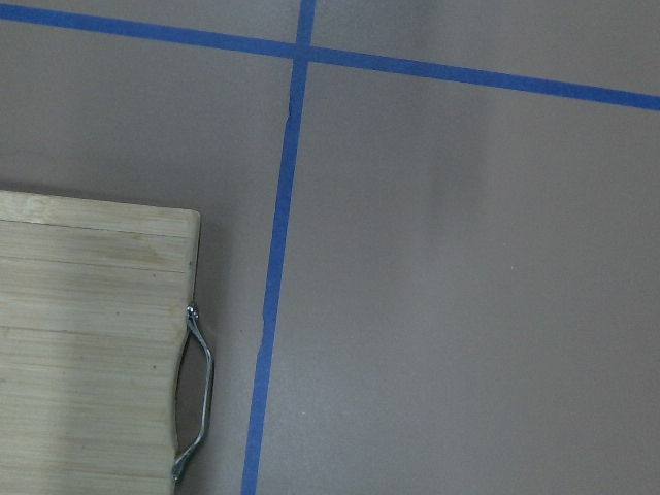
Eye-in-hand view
[request] I'm checking: pixel x=507, y=62 further than 81 cm from the camera?
a: No b: Yes
[reply] a
[request] Estimate how far from the lens pixel x=458, y=461 is.
a: 34.4 cm b: 22.6 cm
[reply] a
